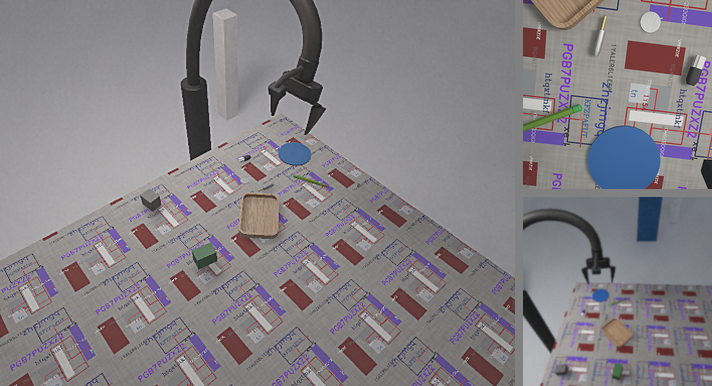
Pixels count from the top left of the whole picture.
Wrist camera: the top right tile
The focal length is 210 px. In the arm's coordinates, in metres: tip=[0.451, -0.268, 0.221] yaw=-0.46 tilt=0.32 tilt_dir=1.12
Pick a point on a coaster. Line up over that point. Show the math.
Coaster: pixel (623, 160)
Spot straight below the gripper: (611, 109)
Error right in the picture: about 0.018 m
Error up in the picture: about -0.069 m
Picture right, in the arm's axes = (cos(yaw), sin(yaw)) = (cos(-0.46), sin(-0.46)) = (0.896, -0.444)
Picture up, in the arm's axes = (-sin(yaw), cos(yaw)) = (0.444, 0.896)
Move = error right * picture right + error up * picture up = 0.018 * (0.896, -0.444) + (-0.069) * (0.444, 0.896) = (-0.015, -0.070) m
New position = tip + move = (0.451, -0.268) + (-0.015, -0.070) = (0.436, -0.338) m
Distance to move = sqrt((-0.015)^2 + (-0.070)^2) = 0.072 m
Lined up already (within 0.02 m)? 0.072 >= 0.02, so no
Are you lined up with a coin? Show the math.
Coin: pixel (650, 22)
Spot straight below the gripper: (611, 109)
Error right in the picture: about 0.047 m
Error up in the picture: about 0.109 m
Picture right, in the arm's axes = (cos(yaw), sin(yaw)) = (cos(-0.46), sin(-0.46)) = (0.896, -0.444)
Picture up, in the arm's axes = (-sin(yaw), cos(yaw)) = (0.444, 0.896)
Move = error right * picture right + error up * picture up = 0.047 * (0.896, -0.444) + 0.109 * (0.444, 0.896) = (0.091, 0.077) m
New position = tip + move = (0.451, -0.268) + (0.091, 0.077) = (0.542, -0.191) m
Distance to move = sqrt(0.091^2 + 0.077^2) = 0.119 m
Lined up (within 0.02 m)? 0.119 >= 0.02, so no
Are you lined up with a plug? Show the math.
Plug: pixel (599, 38)
Spot straight below the gripper: (611, 109)
Error right in the picture: about -0.014 m
Error up in the picture: about 0.088 m
Picture right, in the arm's axes = (cos(yaw), sin(yaw)) = (cos(-0.46), sin(-0.46)) = (0.896, -0.444)
Picture up, in the arm's axes = (-sin(yaw), cos(yaw)) = (0.444, 0.896)
Move = error right * picture right + error up * picture up = -0.014 * (0.896, -0.444) + 0.088 * (0.444, 0.896) = (0.027, 0.085) m
New position = tip + move = (0.451, -0.268) + (0.027, 0.085) = (0.478, -0.183) m
Distance to move = sqrt(0.027^2 + 0.085^2) = 0.089 m
Lined up (within 0.02 m)? 0.089 >= 0.02, so no
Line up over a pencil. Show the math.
Pencil: pixel (547, 119)
Spot straight below the gripper: (611, 109)
Error right in the picture: about -0.081 m
Error up in the picture: about -0.012 m
Picture right, in the arm's axes = (cos(yaw), sin(yaw)) = (cos(-0.46), sin(-0.46)) = (0.896, -0.444)
Picture up, in the arm's axes = (-sin(yaw), cos(yaw)) = (0.444, 0.896)
Move = error right * picture right + error up * picture up = -0.081 * (0.896, -0.444) + (-0.012) * (0.444, 0.896) = (-0.078, 0.025) m
New position = tip + move = (0.451, -0.268) + (-0.078, 0.025) = (0.373, -0.243) m
Distance to move = sqrt((-0.078)^2 + 0.025^2) = 0.082 m
Lined up already (within 0.02 m)? 0.082 >= 0.02, so no
